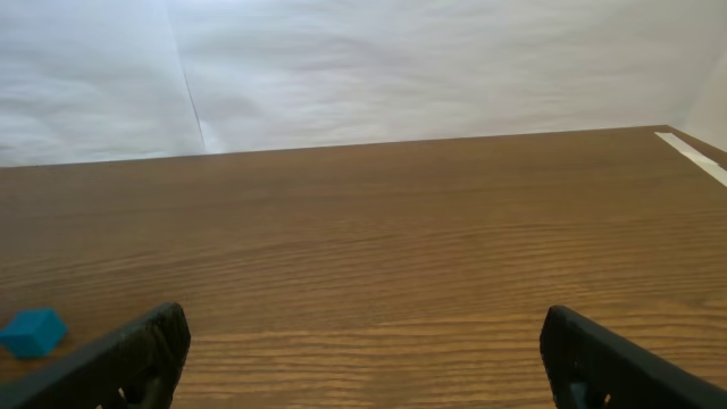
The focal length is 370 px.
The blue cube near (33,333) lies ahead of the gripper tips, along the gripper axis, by 0.131 meters.
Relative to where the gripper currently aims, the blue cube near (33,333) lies 0.261 meters left and 0.150 meters down.
